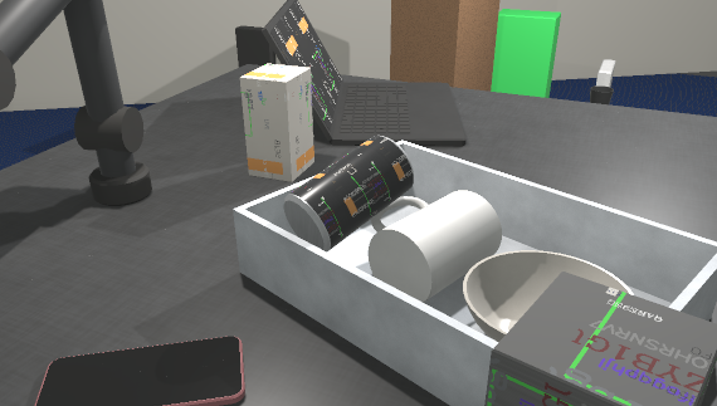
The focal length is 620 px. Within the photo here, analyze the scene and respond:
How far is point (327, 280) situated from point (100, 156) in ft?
1.303

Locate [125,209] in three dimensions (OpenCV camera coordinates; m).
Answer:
(-0.296, 0.008, 0.780)

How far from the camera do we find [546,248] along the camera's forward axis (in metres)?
0.675

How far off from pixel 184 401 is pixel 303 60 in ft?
2.173

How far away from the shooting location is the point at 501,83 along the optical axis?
2587 millimetres

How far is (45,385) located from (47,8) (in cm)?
37.5

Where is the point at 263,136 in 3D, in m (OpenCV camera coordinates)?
(-0.128, -0.090, 0.834)

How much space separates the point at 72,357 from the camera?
1.701 feet

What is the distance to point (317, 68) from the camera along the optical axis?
1.078 m

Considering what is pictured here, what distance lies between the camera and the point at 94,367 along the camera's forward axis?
508mm

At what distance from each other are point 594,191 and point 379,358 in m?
0.439

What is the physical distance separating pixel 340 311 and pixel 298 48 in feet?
1.944

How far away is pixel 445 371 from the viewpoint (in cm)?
47.2

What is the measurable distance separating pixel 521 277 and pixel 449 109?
0.542 meters

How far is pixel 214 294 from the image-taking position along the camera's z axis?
2.015 feet

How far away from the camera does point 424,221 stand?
580 millimetres

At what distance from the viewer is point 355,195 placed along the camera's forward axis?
1.899 ft

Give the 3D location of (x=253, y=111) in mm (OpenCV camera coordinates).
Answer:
(-139, -122, 822)
